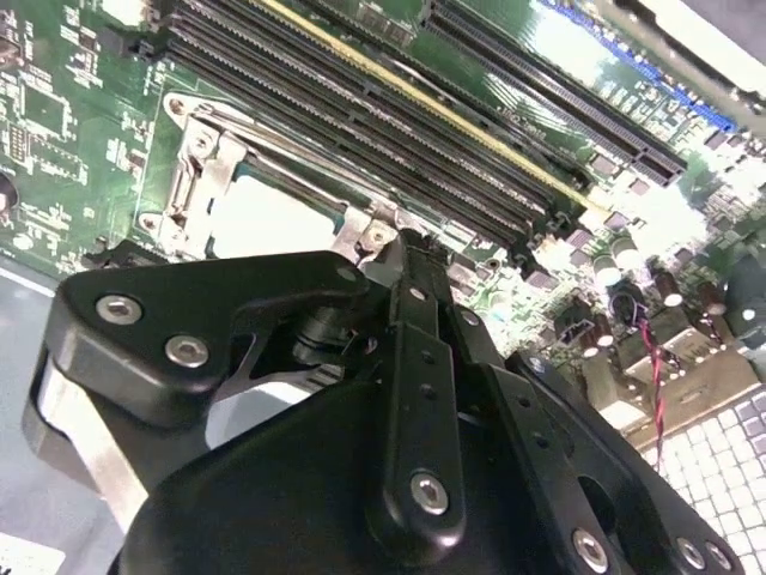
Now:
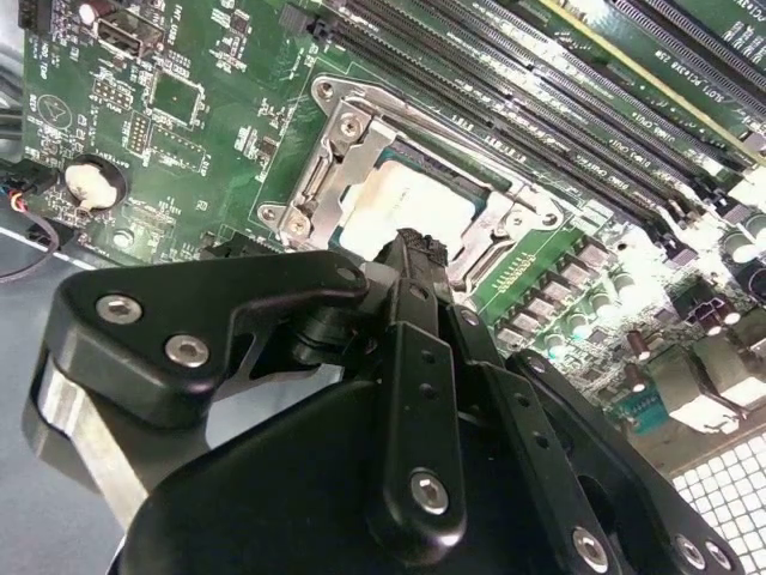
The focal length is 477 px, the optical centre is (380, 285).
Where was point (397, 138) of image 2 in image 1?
[249, 154]
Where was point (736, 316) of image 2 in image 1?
[609, 339]
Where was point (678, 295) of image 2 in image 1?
[557, 314]
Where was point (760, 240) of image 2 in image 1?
[620, 263]
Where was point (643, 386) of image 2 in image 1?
hidden
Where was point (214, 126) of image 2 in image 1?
[85, 138]
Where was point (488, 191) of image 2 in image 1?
[346, 207]
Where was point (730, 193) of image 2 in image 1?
[581, 217]
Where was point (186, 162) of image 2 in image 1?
[66, 171]
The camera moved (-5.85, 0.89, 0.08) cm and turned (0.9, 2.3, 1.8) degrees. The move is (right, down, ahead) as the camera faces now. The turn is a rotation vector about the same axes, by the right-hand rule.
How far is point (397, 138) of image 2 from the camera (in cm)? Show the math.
Same point in image 1: (249, 154)
Lens distortion: small
Corrected for the turn = (249, 154) rotated by (-0.9, -2.3, -1.8) degrees = (225, 165)
Parallax in x = 225 - 397 = -172 px
Pixels from centre = 225 - 380 = -155 px
Depth = (focal length · move right - pixels from centre · move ahead) / parallax = (477 · (-5.85) - (-155) · 0.08) / (-172) = (-2790.45 - (-12.4)) / (-172) = -2778.05 / (-172) = 16.2 cm
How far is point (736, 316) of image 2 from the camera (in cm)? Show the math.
Same point in image 1: (609, 339)
Lens distortion: small
Corrected for the turn = (609, 339) rotated by (-0.9, -2.3, -1.8) degrees = (588, 339)
Parallax in x = 588 - 736 = -148 px
Pixels from centre = 588 - 380 = 208 px
Depth = (focal length · move right - pixels from centre · move ahead) / parallax = (477 · (-5.85) - 208 · 0.08) / (-148) = (-2790.45 - 16.64) / (-148) = -2807.09 / (-148) = 19.0 cm
